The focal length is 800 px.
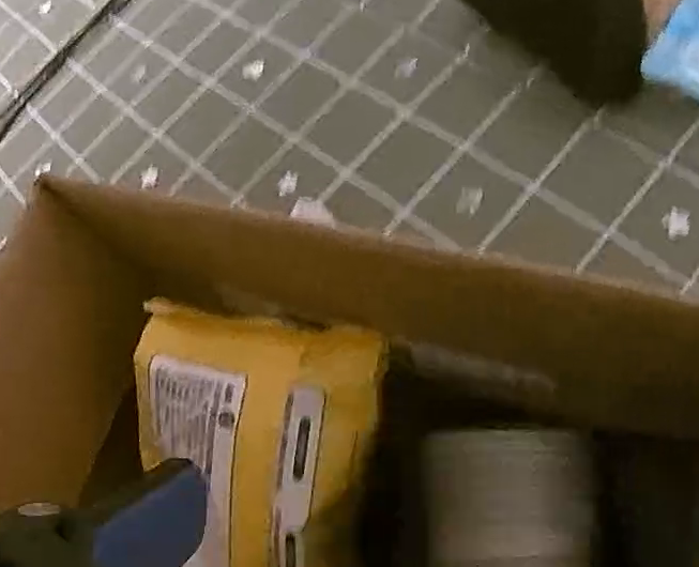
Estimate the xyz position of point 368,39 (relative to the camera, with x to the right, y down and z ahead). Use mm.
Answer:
(10, -149, 474)

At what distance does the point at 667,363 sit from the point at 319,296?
10.7 centimetres

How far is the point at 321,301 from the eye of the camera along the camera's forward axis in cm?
25.0

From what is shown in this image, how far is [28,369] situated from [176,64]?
0.313m

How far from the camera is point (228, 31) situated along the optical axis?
52.9cm

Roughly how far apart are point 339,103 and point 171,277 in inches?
7.82

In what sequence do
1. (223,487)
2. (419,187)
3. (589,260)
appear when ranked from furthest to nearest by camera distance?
(419,187) > (589,260) > (223,487)

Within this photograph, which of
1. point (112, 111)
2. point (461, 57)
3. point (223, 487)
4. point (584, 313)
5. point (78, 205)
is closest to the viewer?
point (584, 313)

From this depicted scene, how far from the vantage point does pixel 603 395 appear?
222 mm

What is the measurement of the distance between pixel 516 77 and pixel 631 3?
0.077 metres

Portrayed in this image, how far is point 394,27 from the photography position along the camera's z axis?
0.472m

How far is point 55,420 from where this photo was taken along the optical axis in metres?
0.290

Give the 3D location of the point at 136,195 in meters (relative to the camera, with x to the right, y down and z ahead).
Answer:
(-0.069, -0.028, 0.251)

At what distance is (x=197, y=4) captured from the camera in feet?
1.834

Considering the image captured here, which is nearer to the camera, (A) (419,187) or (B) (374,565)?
(B) (374,565)

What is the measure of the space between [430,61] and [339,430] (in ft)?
0.884

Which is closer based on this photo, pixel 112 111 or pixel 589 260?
pixel 589 260

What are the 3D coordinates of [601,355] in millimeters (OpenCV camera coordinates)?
(66, 19, 203)

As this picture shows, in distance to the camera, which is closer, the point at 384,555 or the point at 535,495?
the point at 535,495

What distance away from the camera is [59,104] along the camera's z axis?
1.858 ft

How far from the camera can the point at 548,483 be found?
202 millimetres

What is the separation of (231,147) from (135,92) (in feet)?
0.371

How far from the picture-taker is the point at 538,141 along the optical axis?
1.302ft
